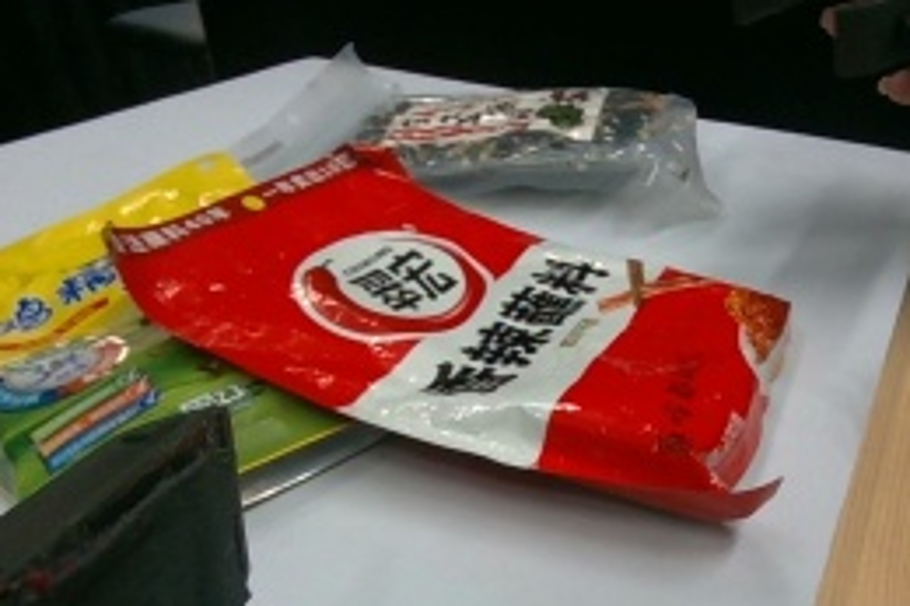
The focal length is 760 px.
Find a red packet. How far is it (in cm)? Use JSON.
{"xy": [568, 362], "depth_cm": 23.8}
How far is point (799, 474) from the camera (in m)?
0.238
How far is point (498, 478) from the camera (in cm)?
23.3
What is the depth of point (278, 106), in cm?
52.3
